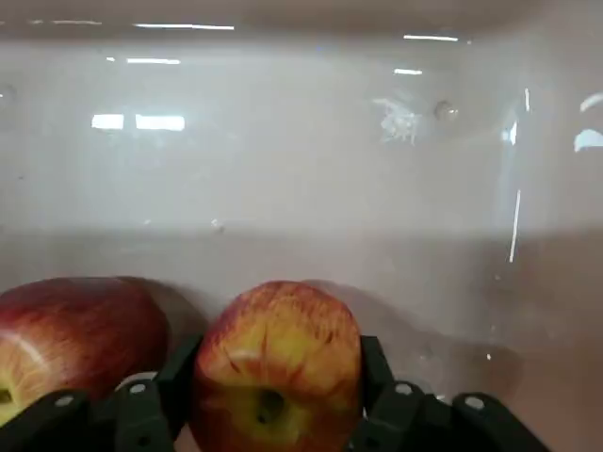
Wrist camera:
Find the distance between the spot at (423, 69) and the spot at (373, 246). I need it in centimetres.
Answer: 8.2 cm
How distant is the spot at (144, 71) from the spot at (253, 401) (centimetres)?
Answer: 15.0 cm
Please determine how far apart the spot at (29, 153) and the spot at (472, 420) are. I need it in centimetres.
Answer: 21.1 cm
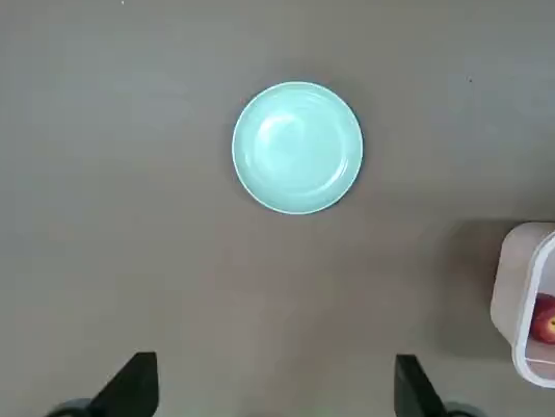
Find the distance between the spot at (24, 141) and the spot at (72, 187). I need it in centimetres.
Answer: 10.1 cm
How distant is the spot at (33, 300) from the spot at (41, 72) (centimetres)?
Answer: 38.0 cm
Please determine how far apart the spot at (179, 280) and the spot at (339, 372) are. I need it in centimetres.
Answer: 32.7 cm
